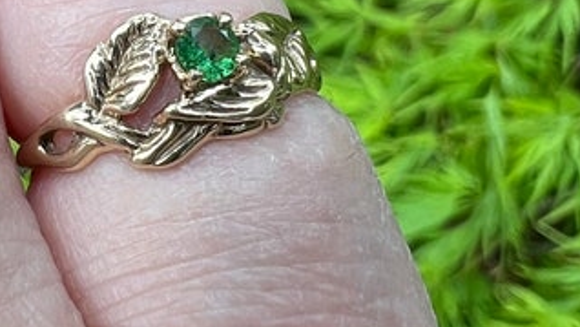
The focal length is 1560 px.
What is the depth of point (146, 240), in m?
0.094
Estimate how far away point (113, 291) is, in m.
0.094
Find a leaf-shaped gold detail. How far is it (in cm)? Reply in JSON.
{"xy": [230, 101], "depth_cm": 9.8}
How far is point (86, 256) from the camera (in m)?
0.095
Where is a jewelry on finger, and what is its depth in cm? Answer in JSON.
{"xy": [192, 83], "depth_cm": 9.7}
